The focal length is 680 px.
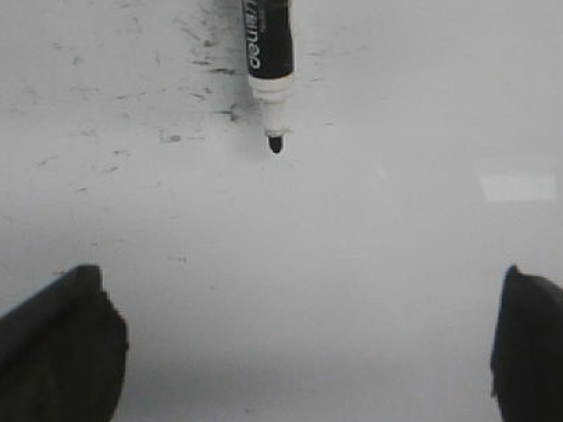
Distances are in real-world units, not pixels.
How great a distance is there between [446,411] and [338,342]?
7.1 centimetres

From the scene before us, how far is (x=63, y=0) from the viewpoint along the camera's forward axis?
0.217m

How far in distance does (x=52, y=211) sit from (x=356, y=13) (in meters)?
0.138

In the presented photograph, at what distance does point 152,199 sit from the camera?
0.263 metres

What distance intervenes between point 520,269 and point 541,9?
0.115m

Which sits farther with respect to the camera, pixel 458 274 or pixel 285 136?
pixel 458 274

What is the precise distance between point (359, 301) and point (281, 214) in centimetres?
5.8

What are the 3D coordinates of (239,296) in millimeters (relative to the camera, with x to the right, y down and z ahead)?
(-17, 36, 294)

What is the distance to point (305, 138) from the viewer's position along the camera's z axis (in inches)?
9.74

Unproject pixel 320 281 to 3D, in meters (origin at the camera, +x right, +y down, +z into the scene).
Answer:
(0.016, 0.029, 0.290)

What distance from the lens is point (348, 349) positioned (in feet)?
1.029

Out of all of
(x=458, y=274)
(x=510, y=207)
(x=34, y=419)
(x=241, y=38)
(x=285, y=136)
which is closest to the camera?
(x=34, y=419)

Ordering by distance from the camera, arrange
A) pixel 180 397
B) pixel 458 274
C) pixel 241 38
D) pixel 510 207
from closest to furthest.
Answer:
pixel 241 38
pixel 510 207
pixel 458 274
pixel 180 397

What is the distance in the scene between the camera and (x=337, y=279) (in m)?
0.290

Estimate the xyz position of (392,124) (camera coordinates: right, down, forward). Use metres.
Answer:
(0.040, -0.031, 0.245)

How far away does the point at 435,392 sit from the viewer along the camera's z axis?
1.078 ft

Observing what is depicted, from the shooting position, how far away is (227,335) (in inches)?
12.12

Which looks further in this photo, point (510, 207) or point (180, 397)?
point (180, 397)

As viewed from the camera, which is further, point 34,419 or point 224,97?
point 224,97

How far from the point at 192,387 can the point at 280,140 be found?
0.153 metres

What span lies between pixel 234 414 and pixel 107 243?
0.378 feet

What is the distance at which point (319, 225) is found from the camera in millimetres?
272

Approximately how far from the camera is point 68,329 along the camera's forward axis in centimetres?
10.2
